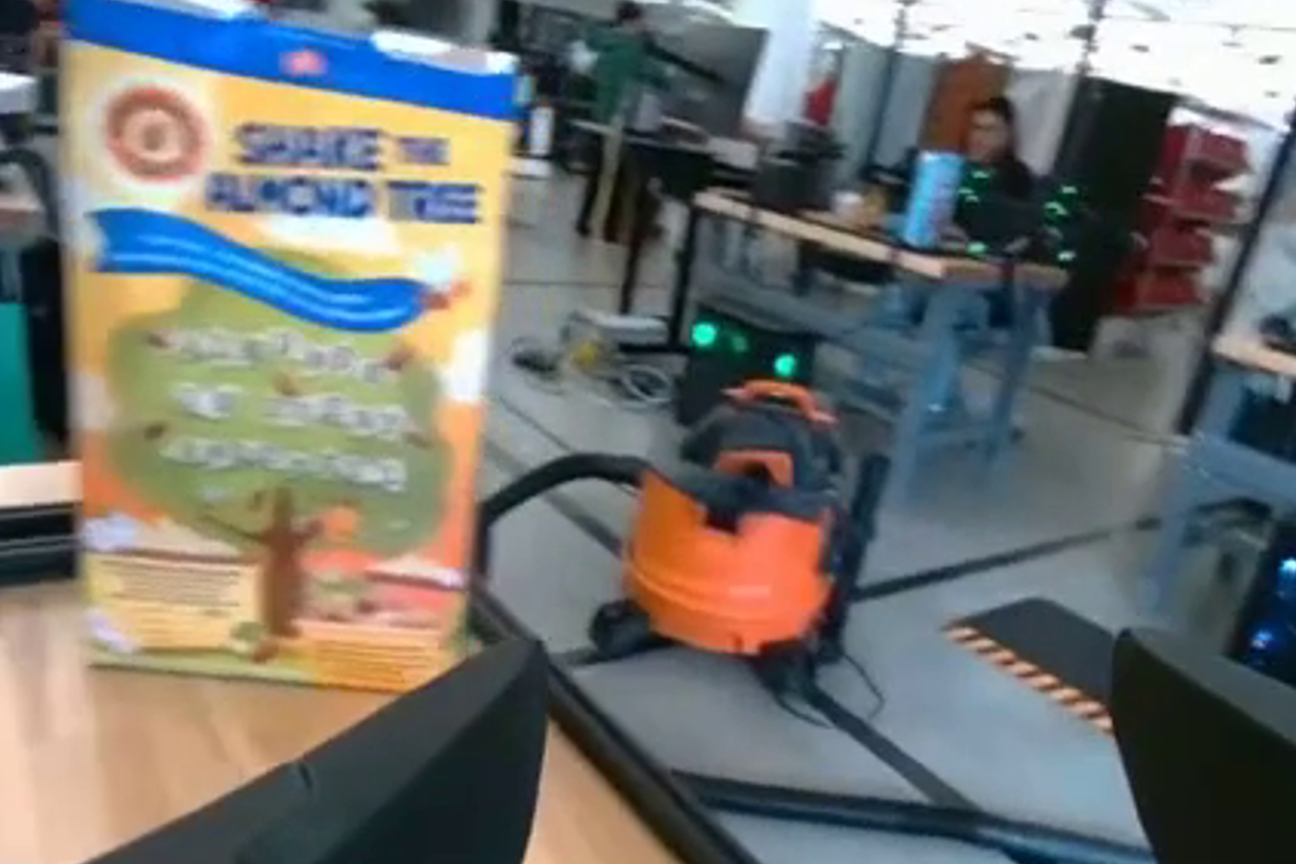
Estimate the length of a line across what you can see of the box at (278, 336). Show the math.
True size ≈ 19.4 cm
Opposite edges: (72, 318), (487, 355)
Size in the image = √((487 − 72)² + (355 − 318)²) = 417 px
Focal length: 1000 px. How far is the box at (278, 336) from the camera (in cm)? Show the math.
Distance from the camera = focal length × true size ÷ size in the image = 1000 × 19.4 ÷ 417 = 46.5 cm
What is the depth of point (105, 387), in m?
0.480
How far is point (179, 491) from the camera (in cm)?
50.1
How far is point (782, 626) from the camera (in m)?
2.234
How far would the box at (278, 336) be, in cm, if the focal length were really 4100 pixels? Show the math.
Distance from the camera = focal length × true size ÷ size in the image = 4100 × 19.4 ÷ 417 = 190.7 cm
